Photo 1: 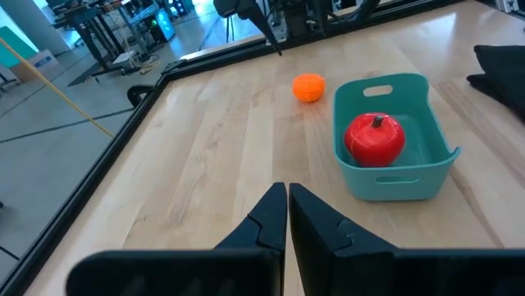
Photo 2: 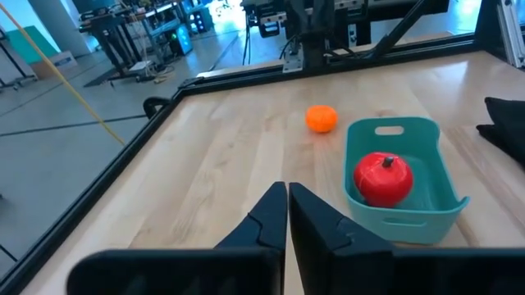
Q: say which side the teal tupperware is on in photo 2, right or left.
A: Right
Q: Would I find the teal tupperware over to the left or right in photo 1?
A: Right
